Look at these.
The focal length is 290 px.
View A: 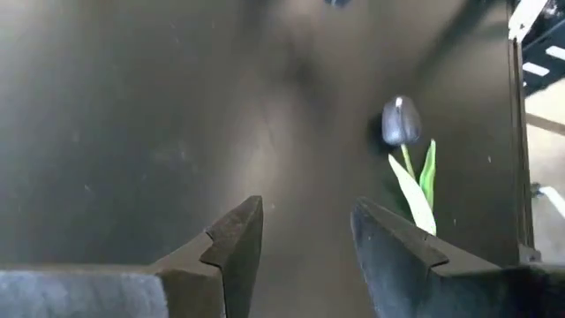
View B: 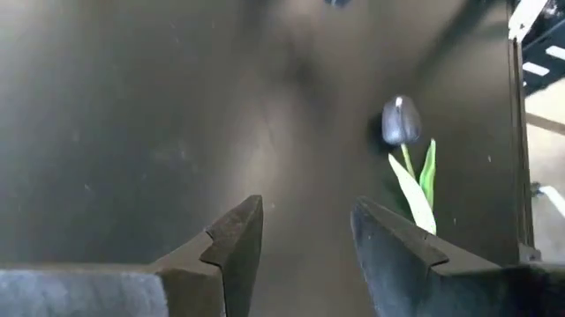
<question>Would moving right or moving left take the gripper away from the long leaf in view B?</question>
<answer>left</answer>
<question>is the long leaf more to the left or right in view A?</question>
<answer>right</answer>
